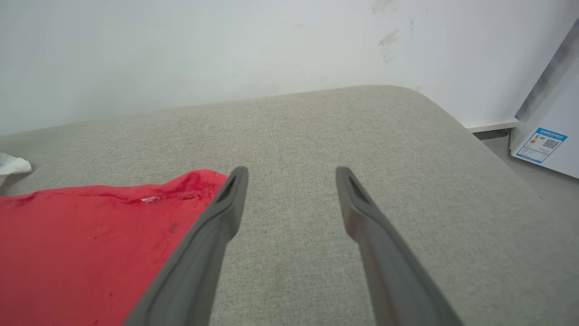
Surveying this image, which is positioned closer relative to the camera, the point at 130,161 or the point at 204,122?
the point at 130,161

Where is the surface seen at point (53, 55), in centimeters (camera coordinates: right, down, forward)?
(-51.1, -22.8, 45.1)

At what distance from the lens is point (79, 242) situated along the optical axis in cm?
18.7

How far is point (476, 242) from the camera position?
6.96 inches

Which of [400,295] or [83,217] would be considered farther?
[83,217]

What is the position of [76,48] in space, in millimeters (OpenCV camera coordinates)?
(-452, -239, 449)

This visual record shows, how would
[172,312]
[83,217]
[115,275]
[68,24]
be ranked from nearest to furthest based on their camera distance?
[172,312], [115,275], [83,217], [68,24]

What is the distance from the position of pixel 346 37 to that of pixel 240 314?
54.7 cm

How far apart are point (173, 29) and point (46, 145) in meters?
0.312

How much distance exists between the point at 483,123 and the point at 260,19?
2.591ft

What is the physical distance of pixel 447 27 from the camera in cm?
50.8

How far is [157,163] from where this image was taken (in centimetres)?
25.9

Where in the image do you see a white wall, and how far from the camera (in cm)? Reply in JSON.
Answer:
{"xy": [181, 54], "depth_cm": 48.4}

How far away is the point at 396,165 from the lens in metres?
0.240

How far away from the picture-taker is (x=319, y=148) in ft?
0.859

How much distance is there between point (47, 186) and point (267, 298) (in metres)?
0.291

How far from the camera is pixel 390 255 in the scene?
0.066m

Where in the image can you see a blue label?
(543, 144)

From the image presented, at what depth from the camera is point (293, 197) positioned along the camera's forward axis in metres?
0.212
